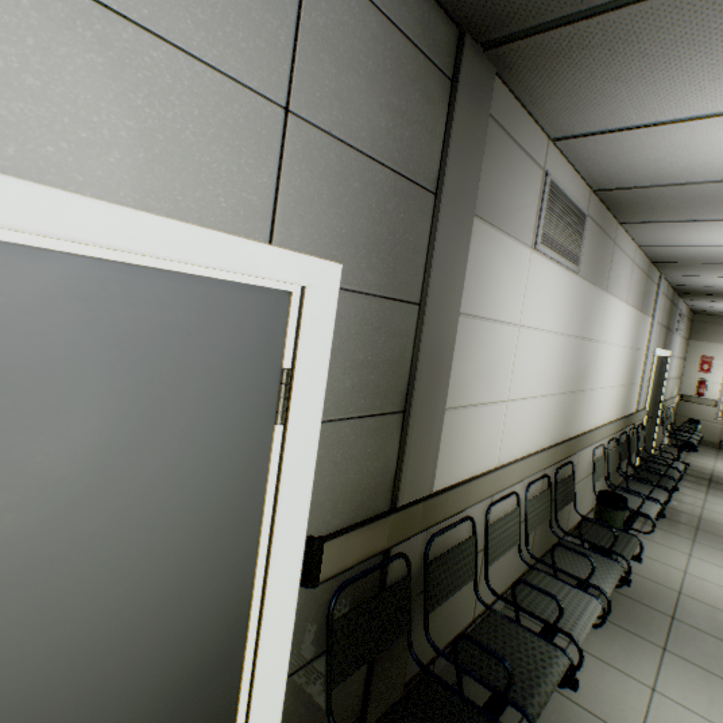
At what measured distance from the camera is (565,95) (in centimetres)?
209

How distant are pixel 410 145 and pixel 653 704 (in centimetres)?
338

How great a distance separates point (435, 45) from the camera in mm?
1685

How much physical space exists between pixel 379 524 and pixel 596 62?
7.38 feet

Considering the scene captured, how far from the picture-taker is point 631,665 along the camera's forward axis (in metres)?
2.83

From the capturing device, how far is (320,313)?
1.46 meters

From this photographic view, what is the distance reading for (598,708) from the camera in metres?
2.48

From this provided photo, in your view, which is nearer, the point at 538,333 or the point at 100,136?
the point at 100,136

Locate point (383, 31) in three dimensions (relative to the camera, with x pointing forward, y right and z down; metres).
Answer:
(1.48, 0.08, -1.17)

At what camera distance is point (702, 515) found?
5.67 meters

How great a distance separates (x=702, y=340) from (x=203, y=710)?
43.1 feet

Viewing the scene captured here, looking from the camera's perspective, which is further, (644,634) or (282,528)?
(644,634)

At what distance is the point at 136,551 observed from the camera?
1.17m

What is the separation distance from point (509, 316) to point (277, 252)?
1755mm

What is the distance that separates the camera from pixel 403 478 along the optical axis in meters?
1.99

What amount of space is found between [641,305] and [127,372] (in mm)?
6302

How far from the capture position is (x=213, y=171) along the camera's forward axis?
3.75ft

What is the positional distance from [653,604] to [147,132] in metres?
4.62

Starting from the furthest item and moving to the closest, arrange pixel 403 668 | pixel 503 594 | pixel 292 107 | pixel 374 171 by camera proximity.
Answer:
pixel 503 594 → pixel 403 668 → pixel 374 171 → pixel 292 107

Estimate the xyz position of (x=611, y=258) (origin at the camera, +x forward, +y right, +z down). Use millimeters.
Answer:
(4130, 2505, -1034)

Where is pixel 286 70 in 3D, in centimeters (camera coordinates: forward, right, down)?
(124, -22, -85)

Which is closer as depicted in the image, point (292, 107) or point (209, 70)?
point (209, 70)

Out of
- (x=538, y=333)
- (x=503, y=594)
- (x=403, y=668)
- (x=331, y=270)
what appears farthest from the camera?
(x=503, y=594)
